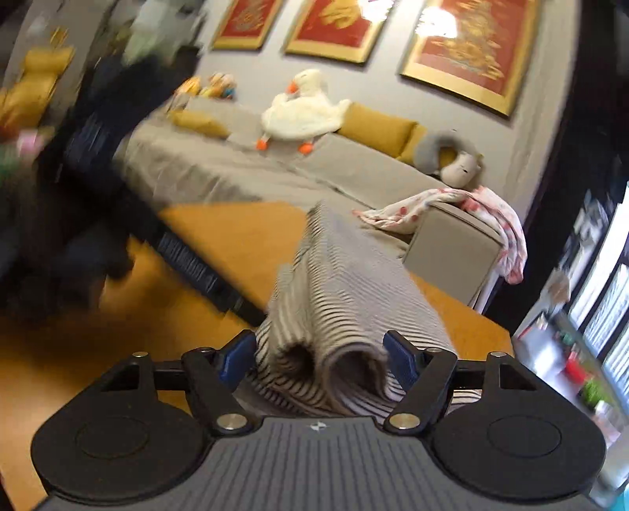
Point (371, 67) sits 146cm from the camera.
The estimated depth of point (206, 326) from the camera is 29cm.
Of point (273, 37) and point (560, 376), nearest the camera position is point (560, 376).
